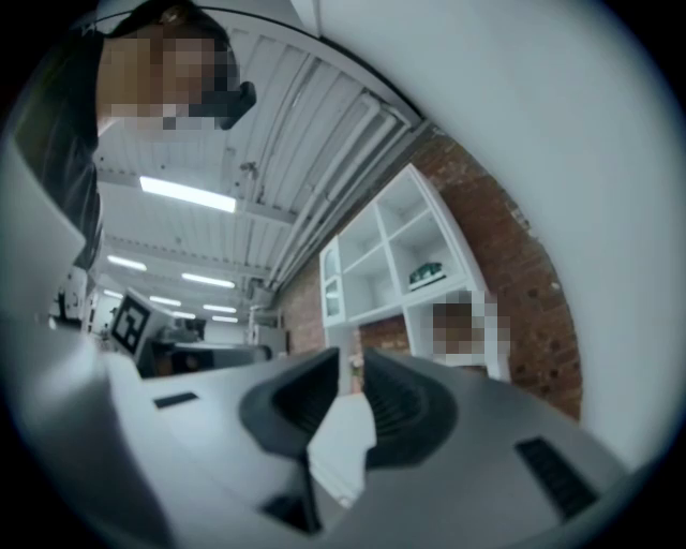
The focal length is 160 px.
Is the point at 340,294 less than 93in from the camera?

yes

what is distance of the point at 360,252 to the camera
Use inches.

50.1

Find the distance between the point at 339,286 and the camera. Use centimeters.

105.7

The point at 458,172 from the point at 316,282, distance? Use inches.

78.0

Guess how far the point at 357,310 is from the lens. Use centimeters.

102.0

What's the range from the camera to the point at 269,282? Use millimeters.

3406

